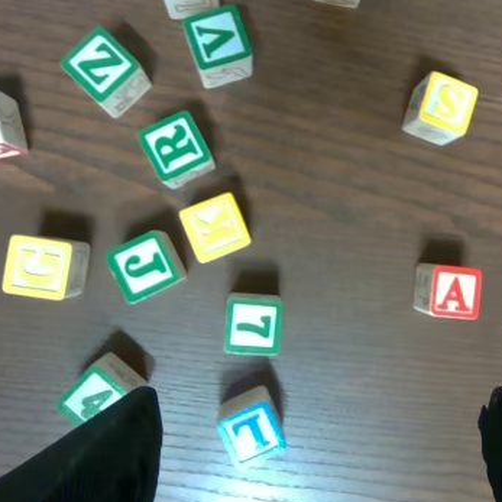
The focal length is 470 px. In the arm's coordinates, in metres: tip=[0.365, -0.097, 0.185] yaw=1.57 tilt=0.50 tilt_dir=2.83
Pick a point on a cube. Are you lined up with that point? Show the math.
Cube: at (47, 261)
Spot straight below the gripper: (267, 318)
Error right in the picture ≈ -0.112 m
Error up in the picture ≈ 0.030 m
Picture right, in the arm's axes = (cos(yaw), sin(yaw)) = (cos(1.57), sin(1.57)) = (0.001, 1.000)
Picture up, in the arm's axes = (-sin(yaw), cos(yaw)) = (-1.000, 0.001)
Move = error right * picture right + error up * picture up = -0.112 * (0.001, 1.000) + 0.030 * (-1.000, 0.001) = (-0.030, -0.112) m
New position = tip + move = (0.365, -0.097) + (-0.030, -0.112) = (0.335, -0.209) m
Distance to move = sqrt((-0.030)^2 + (-0.112)^2) = 0.116 m
Lined up (within 0.02 m)? 0.116 >= 0.02, so no
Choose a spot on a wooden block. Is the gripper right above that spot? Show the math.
Wooden block: at (249, 421)
Spot straight below the gripper: (267, 318)
Error right in the picture ≈ -0.009 m
Error up in the picture ≈ -0.056 m
Picture right, in the arm's axes = (cos(yaw), sin(yaw)) = (cos(1.57), sin(1.57)) = (0.001, 1.000)
Picture up, in the arm's axes = (-sin(yaw), cos(yaw)) = (-1.000, 0.001)
Move = error right * picture right + error up * picture up = -0.009 * (0.001, 1.000) + (-0.056) * (-1.000, 0.001) = (0.056, -0.009) m
New position = tip + move = (0.365, -0.097) + (0.056, -0.009) = (0.421, -0.106) m
Distance to move = sqrt(0.056^2 + (-0.009)^2) = 0.057 m
Lined up (within 0.02 m)? 0.057 >= 0.02, so no
